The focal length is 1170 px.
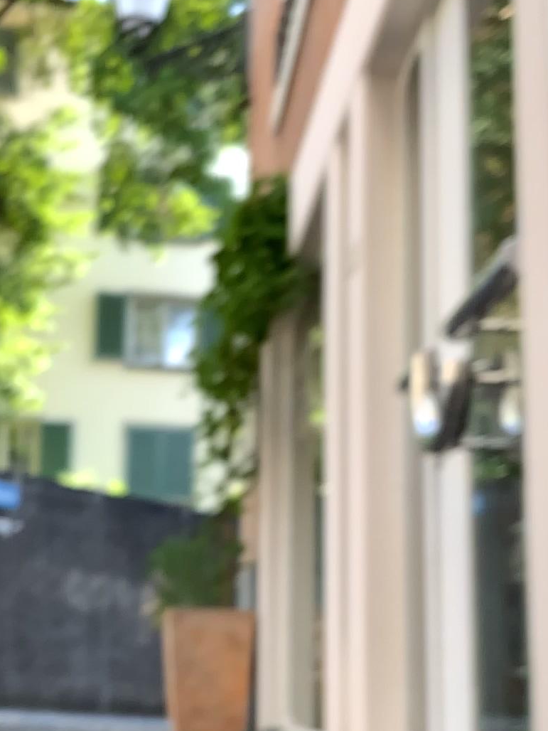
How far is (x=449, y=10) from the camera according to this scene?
2.81 m

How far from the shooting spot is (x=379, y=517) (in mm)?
3063

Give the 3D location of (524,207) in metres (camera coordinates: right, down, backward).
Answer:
(0.39, -0.24, -1.85)

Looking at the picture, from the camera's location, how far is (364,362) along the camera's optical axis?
129 inches

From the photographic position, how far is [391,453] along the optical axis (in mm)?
3052

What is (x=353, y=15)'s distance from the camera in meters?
3.47

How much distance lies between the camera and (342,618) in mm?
3144

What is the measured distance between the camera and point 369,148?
339cm

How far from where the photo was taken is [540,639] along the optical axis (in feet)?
5.41

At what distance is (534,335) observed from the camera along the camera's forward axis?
176cm
